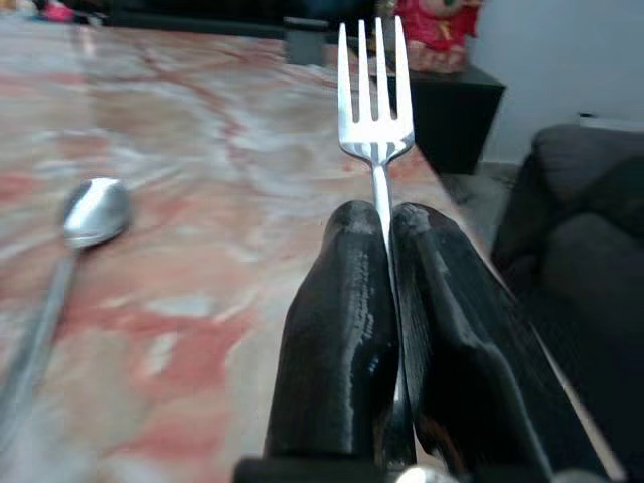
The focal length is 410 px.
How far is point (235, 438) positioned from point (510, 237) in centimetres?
85.9

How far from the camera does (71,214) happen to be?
0.763 ft

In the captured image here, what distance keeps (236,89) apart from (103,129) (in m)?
0.183

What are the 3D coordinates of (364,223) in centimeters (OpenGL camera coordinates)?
(0.9, 0.3, -8.5)

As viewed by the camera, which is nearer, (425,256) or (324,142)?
(425,256)

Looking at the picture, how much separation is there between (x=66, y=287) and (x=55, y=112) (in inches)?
10.58

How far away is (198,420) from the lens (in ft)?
0.522

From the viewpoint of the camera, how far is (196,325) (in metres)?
0.195

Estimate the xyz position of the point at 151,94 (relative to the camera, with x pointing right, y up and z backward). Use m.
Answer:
(-0.193, 0.161, -0.458)

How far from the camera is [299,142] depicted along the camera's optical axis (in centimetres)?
38.0

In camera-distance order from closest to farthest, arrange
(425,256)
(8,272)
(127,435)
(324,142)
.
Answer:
(425,256) → (127,435) → (8,272) → (324,142)

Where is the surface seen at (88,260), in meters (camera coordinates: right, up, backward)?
(-0.129, -0.013, -0.223)

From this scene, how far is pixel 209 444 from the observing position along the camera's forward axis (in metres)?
0.151

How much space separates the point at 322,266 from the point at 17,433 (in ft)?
0.499

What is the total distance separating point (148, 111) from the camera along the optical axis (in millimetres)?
414

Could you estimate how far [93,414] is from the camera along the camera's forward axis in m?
0.158

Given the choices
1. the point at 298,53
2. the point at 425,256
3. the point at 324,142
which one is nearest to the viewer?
the point at 425,256

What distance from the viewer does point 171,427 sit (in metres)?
0.156

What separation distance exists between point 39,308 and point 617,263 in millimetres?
937

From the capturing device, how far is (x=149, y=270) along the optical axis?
221mm

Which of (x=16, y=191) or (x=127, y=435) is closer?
(x=127, y=435)

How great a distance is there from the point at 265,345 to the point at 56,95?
40.4 centimetres
